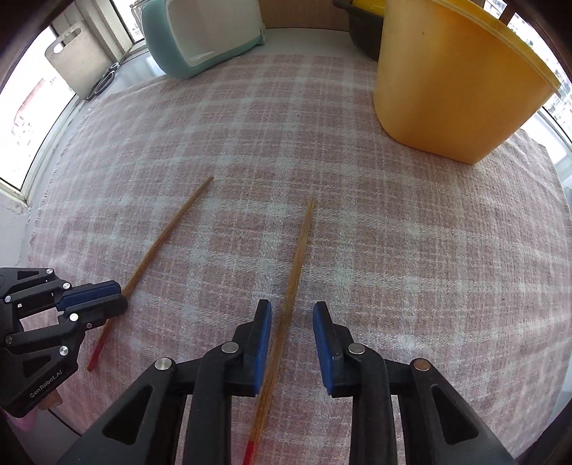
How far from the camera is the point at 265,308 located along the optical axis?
0.110 m

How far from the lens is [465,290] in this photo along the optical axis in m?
0.126

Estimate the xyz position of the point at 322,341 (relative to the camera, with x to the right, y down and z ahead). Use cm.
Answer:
(1.5, 4.0, 8.9)

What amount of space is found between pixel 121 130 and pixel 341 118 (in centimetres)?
26.6

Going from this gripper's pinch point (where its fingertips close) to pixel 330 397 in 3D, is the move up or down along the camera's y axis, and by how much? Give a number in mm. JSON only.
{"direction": "down", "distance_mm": 60}

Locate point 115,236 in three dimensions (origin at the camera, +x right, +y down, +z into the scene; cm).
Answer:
(-15.8, -1.1, 15.5)

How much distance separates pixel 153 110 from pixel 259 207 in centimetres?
20.7

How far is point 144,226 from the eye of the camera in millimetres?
155

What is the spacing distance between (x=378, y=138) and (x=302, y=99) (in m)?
0.081

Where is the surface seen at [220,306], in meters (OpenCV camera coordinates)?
(-0.044, 0.038, 0.136)

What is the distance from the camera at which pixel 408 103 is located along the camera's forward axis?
0.114 m

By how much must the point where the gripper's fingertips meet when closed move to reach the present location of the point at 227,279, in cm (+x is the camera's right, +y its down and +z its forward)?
(-4.1, -1.6, 1.1)

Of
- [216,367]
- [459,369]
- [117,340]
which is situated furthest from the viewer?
[117,340]

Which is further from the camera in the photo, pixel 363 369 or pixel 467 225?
pixel 467 225

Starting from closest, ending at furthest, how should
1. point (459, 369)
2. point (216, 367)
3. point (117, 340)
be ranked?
1. point (216, 367)
2. point (459, 369)
3. point (117, 340)

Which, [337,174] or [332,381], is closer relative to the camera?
[332,381]

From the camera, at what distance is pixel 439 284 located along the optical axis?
0.423 feet

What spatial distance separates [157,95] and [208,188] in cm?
20.0

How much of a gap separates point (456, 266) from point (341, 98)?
0.181 meters

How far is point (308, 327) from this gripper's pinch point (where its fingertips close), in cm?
1.7

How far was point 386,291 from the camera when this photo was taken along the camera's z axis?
131 mm

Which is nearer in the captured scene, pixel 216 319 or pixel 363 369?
pixel 363 369

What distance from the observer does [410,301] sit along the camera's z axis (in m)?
0.128

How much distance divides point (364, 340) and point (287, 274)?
66 millimetres

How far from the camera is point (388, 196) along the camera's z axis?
14.6 centimetres

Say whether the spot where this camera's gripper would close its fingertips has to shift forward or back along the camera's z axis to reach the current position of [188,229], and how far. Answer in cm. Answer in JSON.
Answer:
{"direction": "forward", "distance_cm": 2.1}

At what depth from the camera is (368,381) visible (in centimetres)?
6.1
